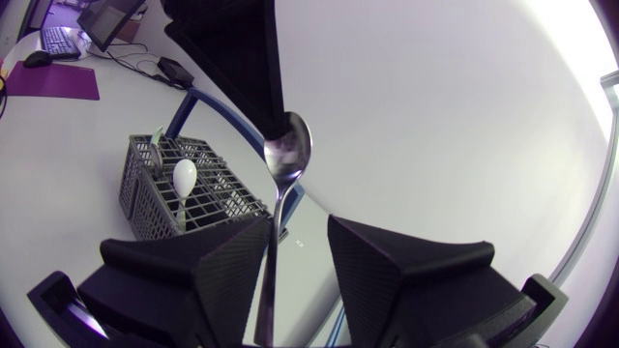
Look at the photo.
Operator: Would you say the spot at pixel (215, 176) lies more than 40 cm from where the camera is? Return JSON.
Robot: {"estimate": false}
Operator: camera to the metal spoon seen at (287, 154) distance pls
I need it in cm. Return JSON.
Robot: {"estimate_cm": 11.7}
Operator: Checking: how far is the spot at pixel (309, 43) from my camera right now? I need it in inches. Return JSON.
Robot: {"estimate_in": 29.3}
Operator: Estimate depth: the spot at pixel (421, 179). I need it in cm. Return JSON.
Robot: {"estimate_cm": 63.2}
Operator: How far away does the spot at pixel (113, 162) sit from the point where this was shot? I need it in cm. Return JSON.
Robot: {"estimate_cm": 30.2}
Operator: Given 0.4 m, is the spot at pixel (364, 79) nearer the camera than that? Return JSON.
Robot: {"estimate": false}
